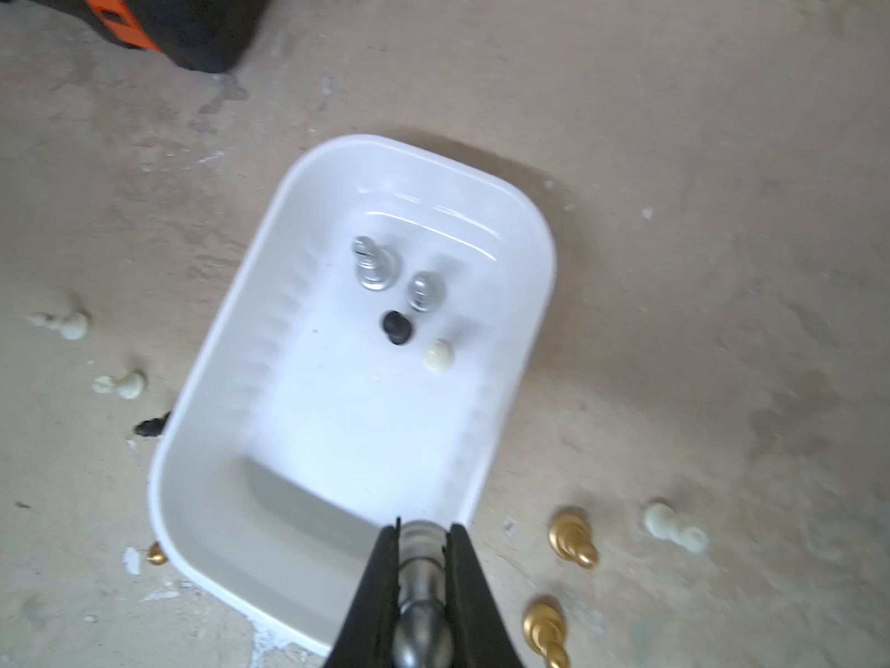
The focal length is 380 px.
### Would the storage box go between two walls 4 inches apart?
No.

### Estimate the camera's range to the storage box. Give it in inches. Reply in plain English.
Depth: 8.6 inches.

